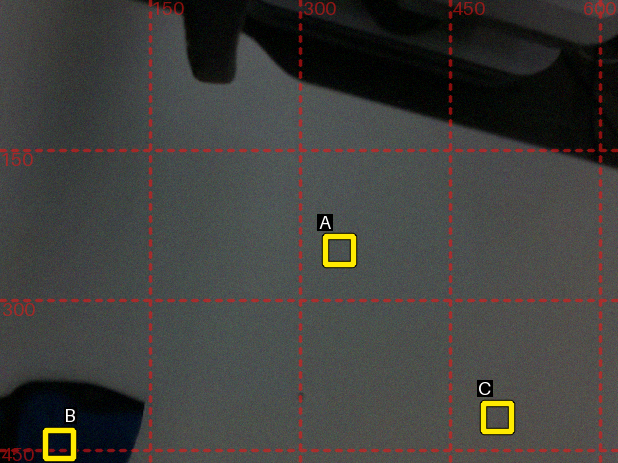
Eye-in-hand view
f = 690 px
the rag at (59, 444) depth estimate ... 507 mm
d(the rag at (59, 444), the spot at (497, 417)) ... 336 mm
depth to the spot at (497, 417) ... 561 mm
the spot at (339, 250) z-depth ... 543 mm
